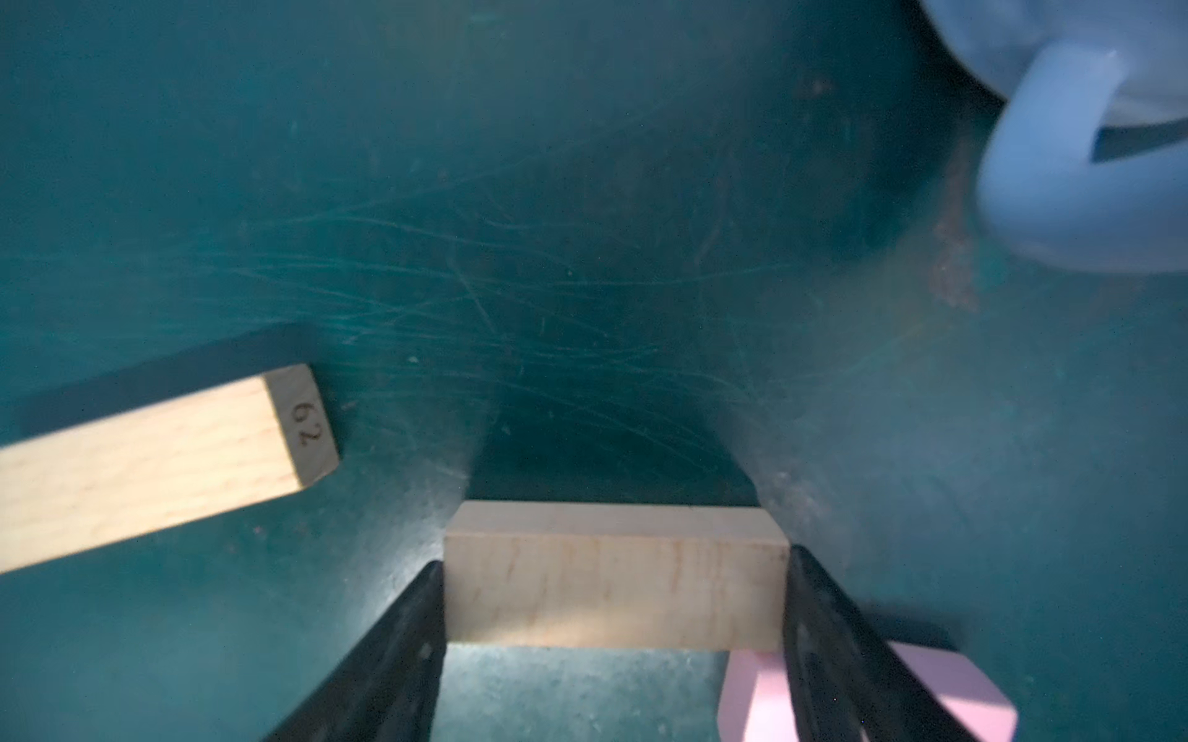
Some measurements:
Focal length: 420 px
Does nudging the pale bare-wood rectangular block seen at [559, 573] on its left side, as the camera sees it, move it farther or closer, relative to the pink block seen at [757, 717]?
Closer
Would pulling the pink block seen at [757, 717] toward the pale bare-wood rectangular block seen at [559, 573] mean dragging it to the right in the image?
No
